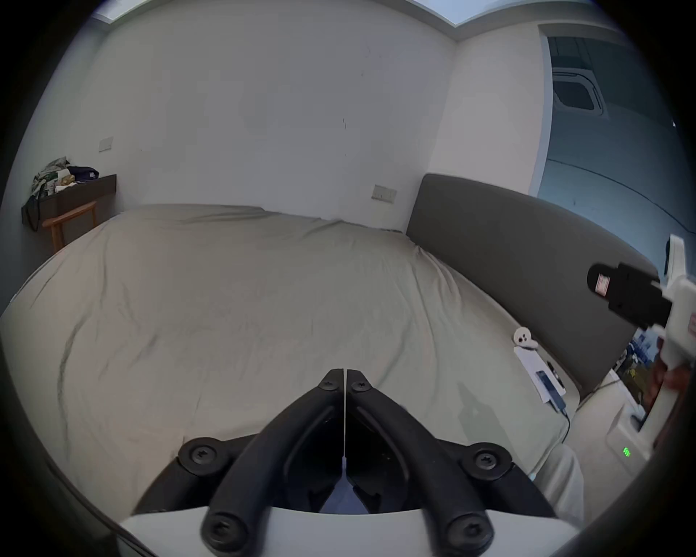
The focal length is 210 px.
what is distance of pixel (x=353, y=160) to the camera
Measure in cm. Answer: 118.9 centimetres from the camera.
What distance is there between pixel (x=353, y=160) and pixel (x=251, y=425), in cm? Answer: It's about 138.4 centimetres.
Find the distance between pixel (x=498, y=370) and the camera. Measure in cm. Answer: 40.2 centimetres.
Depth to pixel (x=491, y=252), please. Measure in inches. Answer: Roughly 31.4 inches.
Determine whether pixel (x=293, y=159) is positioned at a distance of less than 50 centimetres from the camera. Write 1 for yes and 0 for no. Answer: 0
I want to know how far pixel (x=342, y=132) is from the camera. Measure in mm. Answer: Looks like 1080 millimetres.
